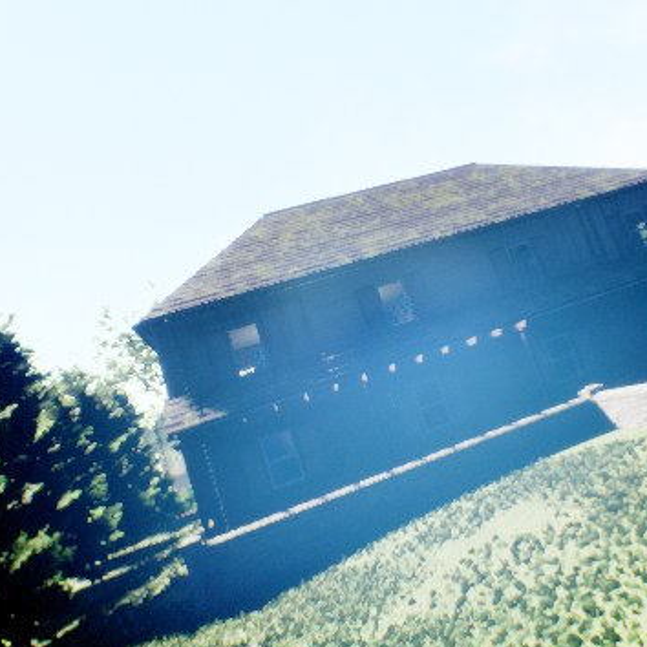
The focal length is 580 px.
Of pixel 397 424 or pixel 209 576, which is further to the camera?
pixel 397 424

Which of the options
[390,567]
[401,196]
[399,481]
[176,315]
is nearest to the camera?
[390,567]

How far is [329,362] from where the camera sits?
18042 millimetres

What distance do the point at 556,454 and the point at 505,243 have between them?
936 cm

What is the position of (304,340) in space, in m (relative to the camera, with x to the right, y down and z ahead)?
(-0.54, 0.53, 18.69)

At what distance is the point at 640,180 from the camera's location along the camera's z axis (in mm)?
21377

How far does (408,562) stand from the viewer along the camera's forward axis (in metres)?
9.98

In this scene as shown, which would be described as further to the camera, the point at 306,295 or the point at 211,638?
the point at 306,295

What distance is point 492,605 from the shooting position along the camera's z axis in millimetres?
6758

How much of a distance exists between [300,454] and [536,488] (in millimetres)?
8694

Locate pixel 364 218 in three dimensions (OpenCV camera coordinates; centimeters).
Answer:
(166, -410, 2253)

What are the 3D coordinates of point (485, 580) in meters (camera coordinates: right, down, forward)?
(2.08, 3.27, 7.40)

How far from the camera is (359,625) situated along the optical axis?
812cm

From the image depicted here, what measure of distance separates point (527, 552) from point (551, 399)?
9.02m

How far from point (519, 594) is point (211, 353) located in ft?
43.5

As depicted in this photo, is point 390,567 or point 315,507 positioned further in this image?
point 315,507

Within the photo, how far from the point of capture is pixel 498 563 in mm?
7972

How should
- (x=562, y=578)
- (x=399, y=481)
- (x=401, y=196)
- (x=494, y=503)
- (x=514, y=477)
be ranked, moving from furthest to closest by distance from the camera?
(x=401, y=196), (x=399, y=481), (x=514, y=477), (x=494, y=503), (x=562, y=578)

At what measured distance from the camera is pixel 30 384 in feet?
82.7

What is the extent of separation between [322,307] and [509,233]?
732 cm

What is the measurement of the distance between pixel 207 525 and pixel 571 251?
15.2 m

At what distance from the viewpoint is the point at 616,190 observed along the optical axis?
2077cm

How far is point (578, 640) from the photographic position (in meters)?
5.13
